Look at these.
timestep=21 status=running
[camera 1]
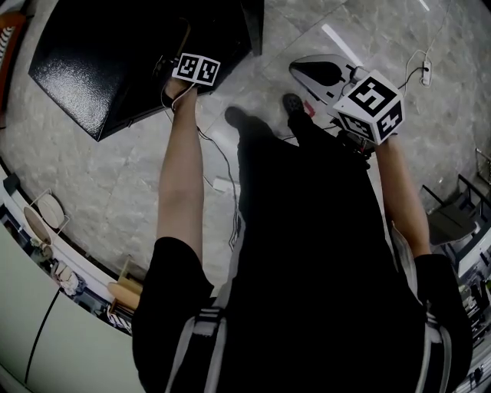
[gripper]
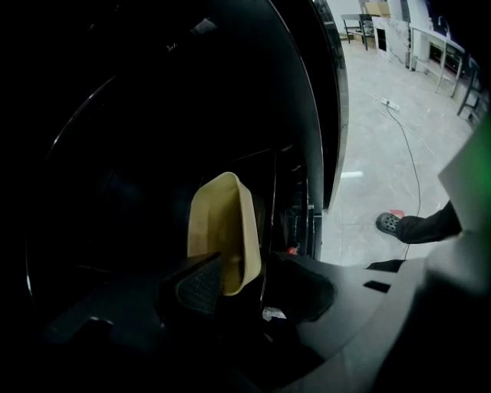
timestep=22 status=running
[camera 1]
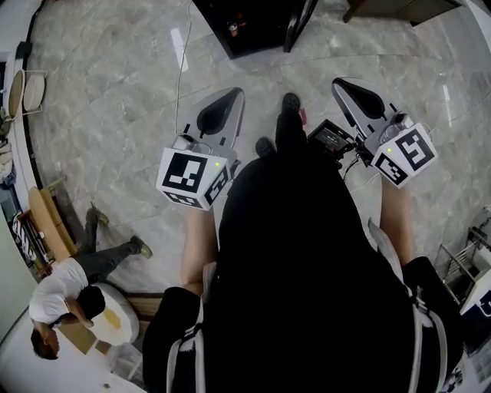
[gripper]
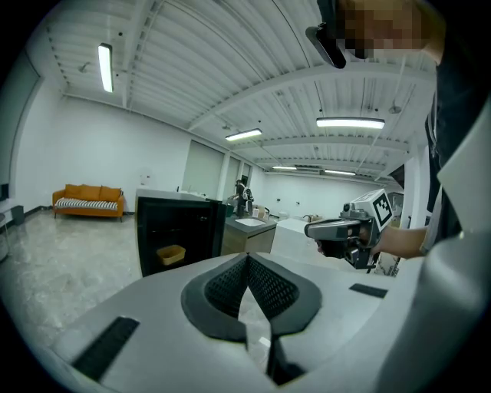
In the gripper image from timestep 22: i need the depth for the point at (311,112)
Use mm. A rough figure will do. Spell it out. one thousand eight hundred nineteen millimetres
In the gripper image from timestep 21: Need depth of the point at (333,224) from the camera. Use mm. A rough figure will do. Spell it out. six hundred nineteen millimetres
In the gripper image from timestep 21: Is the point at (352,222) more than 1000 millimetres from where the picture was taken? no
